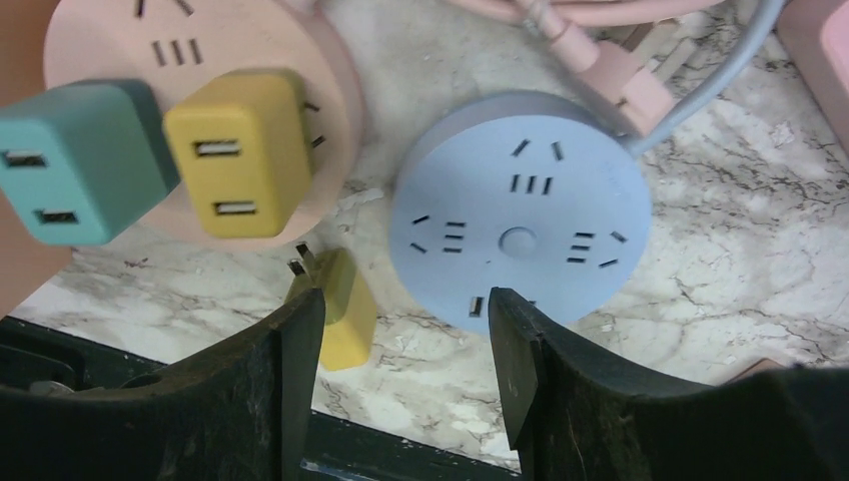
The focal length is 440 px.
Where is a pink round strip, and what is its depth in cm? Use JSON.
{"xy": [200, 60], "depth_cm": 14.3}
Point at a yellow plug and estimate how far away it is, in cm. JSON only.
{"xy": [240, 150], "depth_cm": 11.3}
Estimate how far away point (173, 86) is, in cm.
14.8
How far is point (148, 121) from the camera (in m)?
0.15
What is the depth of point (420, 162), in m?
0.16
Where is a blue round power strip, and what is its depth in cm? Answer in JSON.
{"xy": [522, 221], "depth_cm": 17.6}
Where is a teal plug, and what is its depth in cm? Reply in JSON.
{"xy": [70, 165], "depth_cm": 11.6}
